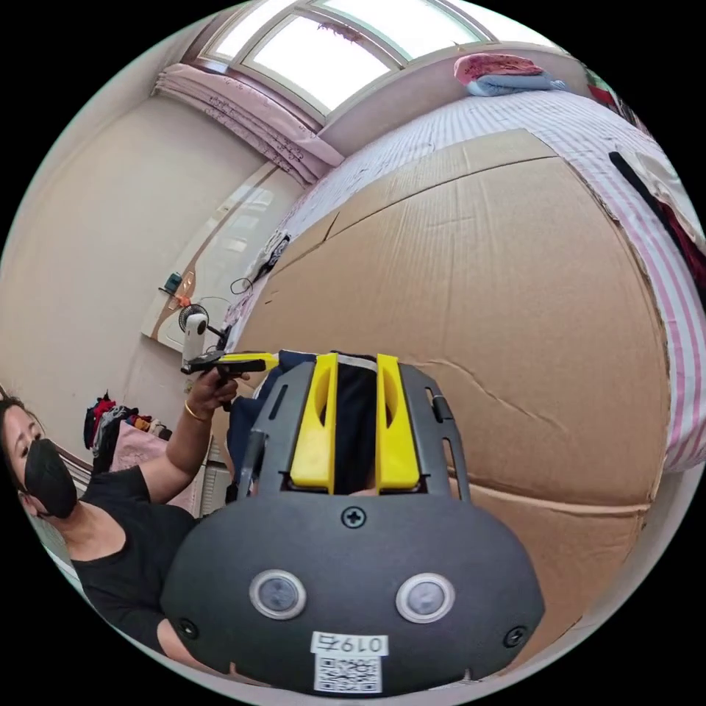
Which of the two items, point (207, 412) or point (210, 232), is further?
point (210, 232)

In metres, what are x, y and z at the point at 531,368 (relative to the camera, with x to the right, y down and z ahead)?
(0.164, 0.009, 0.150)

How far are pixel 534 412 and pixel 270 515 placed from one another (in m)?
0.202

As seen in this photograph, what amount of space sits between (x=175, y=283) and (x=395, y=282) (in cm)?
179.3

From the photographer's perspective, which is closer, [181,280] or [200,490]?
[200,490]

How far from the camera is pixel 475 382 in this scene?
7.34 inches

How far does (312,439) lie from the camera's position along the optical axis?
71 millimetres

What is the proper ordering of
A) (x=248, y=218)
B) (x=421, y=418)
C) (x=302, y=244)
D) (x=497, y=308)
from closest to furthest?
(x=421, y=418), (x=497, y=308), (x=302, y=244), (x=248, y=218)

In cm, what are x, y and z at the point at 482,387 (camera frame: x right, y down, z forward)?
(12.6, 2.9, 17.9)

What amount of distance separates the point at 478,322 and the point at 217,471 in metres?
1.603

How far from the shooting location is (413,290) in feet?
0.955

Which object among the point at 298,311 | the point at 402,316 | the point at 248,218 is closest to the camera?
the point at 402,316

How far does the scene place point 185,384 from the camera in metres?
1.391

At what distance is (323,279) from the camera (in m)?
0.520

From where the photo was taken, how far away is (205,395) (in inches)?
13.48

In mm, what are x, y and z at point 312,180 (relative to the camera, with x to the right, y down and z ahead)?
(-485, -2050, 1840)

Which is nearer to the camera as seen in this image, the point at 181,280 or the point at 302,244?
the point at 302,244

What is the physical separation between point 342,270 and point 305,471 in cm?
47.7

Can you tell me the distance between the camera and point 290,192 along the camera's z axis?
71.83 inches

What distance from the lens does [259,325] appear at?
2.573 ft

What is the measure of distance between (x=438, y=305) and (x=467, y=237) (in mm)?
128

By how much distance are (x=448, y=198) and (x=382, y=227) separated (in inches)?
6.59

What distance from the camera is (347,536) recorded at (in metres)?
0.039
